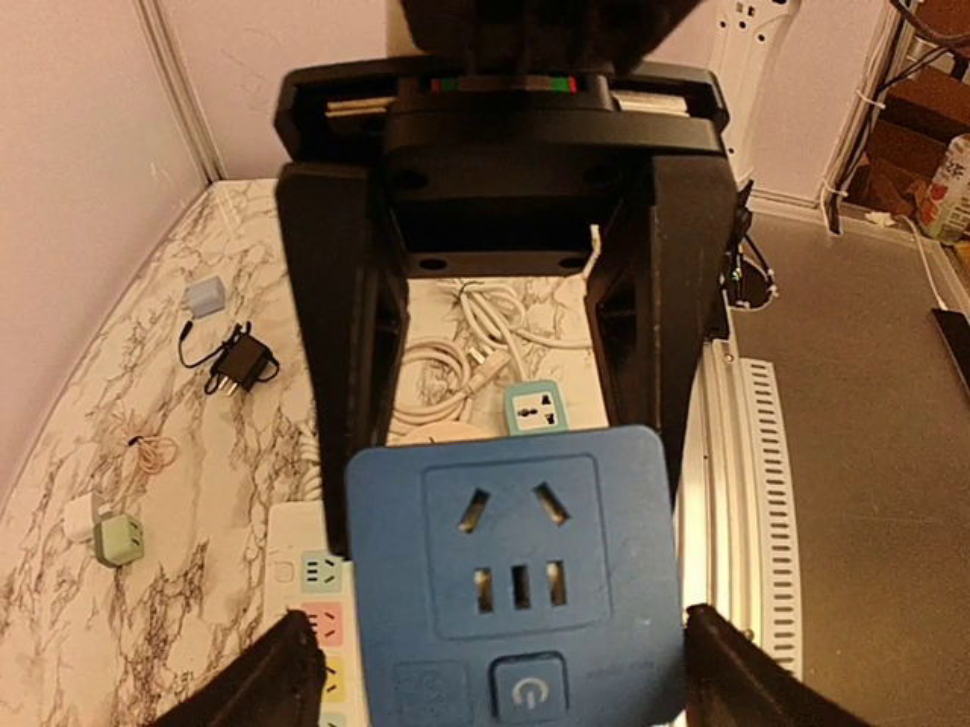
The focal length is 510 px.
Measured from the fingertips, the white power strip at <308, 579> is 31.3 cm away.
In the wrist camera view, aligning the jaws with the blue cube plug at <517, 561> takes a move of 0.3 cm to the right and 2.3 cm up.
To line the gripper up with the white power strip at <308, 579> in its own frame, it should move 14.3 cm to the left and 20.2 cm down.
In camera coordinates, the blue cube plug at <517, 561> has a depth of 8.4 cm.
